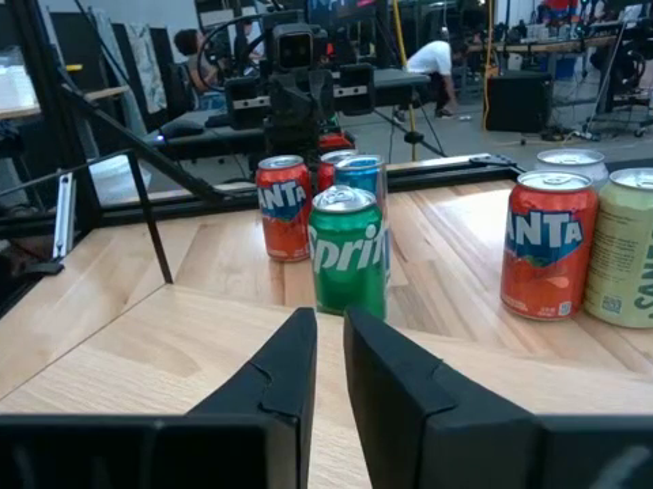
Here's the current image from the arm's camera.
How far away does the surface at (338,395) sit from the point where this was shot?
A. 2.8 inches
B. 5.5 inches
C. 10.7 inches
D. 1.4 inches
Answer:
C
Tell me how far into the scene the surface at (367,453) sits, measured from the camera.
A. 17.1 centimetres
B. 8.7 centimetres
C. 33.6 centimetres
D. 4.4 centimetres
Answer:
B
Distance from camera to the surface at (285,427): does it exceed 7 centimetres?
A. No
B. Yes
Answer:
A
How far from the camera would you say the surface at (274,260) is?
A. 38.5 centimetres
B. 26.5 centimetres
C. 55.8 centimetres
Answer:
C
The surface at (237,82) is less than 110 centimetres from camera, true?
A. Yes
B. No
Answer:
A
